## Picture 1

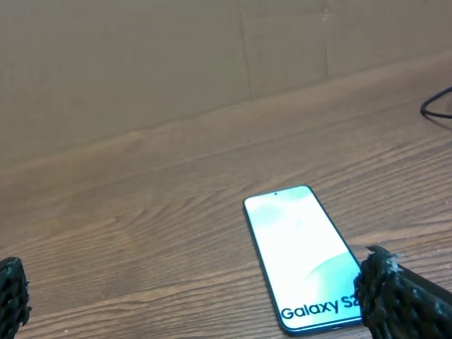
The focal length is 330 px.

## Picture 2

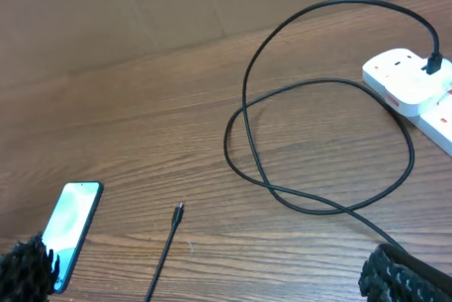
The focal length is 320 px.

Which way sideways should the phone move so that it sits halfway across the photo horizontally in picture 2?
Right
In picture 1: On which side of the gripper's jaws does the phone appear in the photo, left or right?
Right
